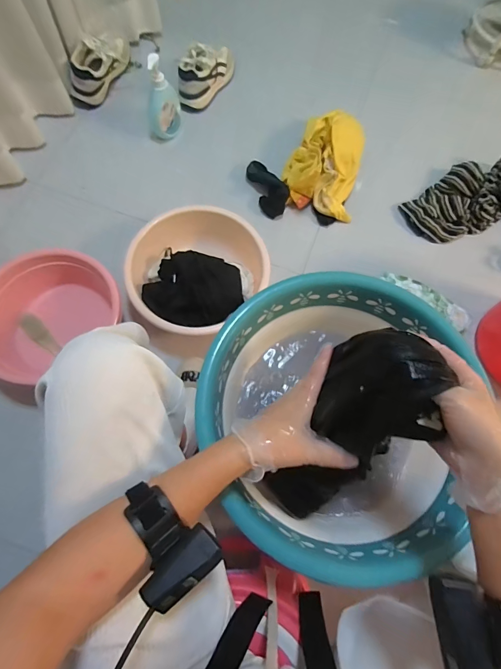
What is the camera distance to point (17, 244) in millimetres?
912

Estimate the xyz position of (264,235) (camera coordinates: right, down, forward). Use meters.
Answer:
(0.040, -0.282, 0.990)

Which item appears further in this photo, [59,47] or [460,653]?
[59,47]

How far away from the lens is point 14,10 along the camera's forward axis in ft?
2.731

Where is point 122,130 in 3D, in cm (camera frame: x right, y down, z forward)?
(-39.8, -63.4, 107.9)

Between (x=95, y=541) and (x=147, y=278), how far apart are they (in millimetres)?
645

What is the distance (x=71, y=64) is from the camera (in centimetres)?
101.2

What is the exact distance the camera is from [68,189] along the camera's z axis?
3.195 feet

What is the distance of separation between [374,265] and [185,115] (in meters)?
0.743

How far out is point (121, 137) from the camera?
106.5 centimetres

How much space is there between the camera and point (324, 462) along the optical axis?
0.350 m

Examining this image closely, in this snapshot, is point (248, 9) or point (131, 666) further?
point (248, 9)

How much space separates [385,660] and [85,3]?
1.602 metres

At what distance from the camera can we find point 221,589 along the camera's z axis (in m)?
0.406

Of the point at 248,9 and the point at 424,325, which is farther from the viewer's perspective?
the point at 248,9

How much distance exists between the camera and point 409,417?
33.4 cm

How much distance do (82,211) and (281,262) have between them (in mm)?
581

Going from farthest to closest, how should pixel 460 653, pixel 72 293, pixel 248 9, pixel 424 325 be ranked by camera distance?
1. pixel 248 9
2. pixel 72 293
3. pixel 424 325
4. pixel 460 653

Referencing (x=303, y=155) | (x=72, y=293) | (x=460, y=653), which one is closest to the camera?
(x=460, y=653)

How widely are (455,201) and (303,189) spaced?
16.85 inches

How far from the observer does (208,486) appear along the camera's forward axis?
33.3cm

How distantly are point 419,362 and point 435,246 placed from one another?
0.795 meters

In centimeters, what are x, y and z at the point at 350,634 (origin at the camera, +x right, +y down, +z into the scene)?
(11.8, 35.2, 40.9)
